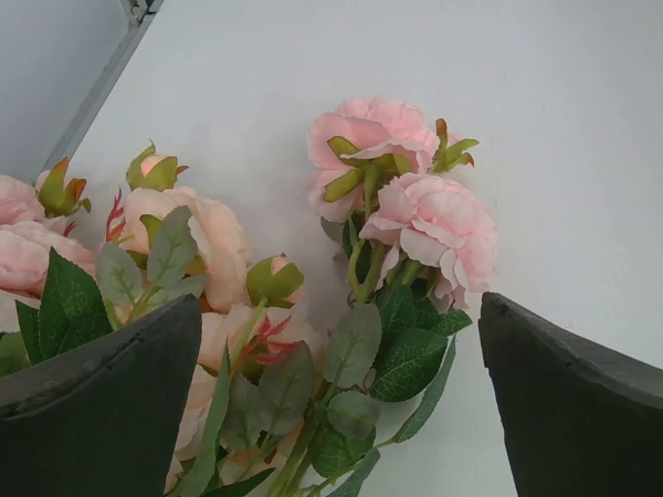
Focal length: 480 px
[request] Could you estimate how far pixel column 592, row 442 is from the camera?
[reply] 8.1 centimeters.
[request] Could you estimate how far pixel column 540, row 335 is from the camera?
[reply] 10.6 centimeters.
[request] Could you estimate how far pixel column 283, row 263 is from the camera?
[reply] 22.7 centimeters.
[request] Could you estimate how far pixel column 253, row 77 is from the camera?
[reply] 38.7 centimeters.
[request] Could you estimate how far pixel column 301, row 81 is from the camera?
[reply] 38.1 centimeters.
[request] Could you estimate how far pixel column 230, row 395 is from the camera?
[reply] 18.7 centimeters.
